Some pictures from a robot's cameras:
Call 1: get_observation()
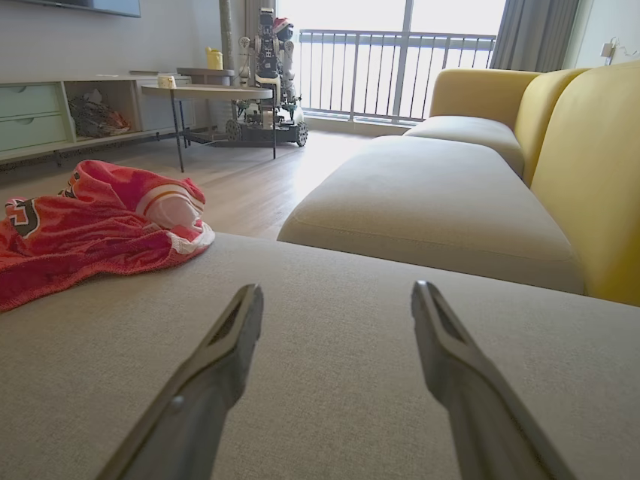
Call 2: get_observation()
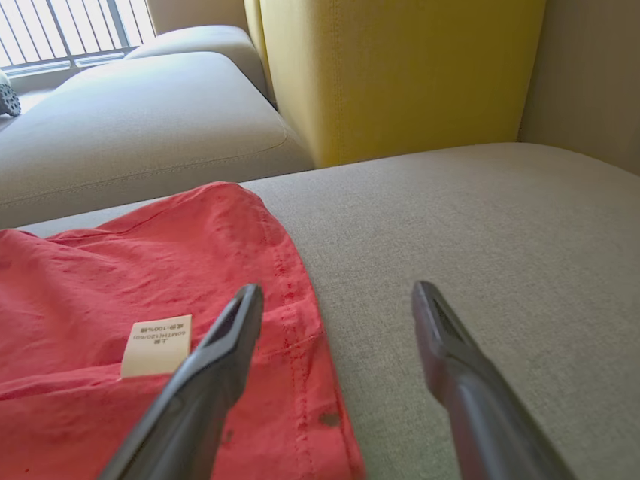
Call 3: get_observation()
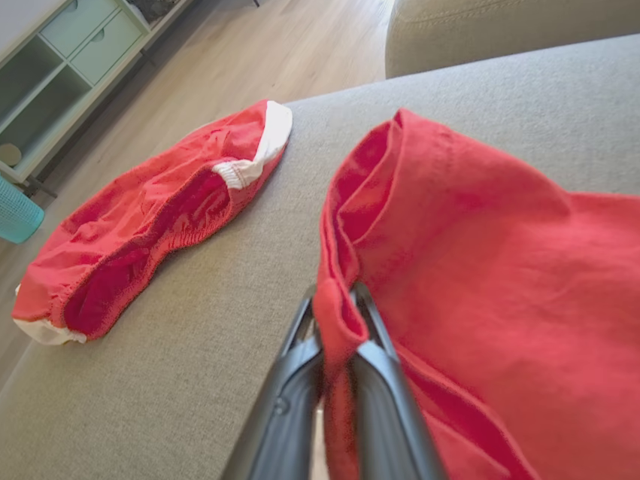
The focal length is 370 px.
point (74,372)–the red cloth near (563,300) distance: 34 cm
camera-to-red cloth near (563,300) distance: 13 cm
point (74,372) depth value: 29 cm
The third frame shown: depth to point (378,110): 29 cm
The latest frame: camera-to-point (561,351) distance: 12 cm
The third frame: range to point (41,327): 29 cm
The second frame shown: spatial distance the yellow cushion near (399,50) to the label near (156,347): 45 cm
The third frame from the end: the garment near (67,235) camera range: 39 cm
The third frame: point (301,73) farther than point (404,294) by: 114 cm
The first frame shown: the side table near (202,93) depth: 225 cm
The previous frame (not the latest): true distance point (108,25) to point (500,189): 403 cm
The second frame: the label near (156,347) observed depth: 16 cm
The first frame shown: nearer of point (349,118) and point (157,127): point (157,127)
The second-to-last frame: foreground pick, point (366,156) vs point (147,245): point (147,245)
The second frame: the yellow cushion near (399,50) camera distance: 47 cm
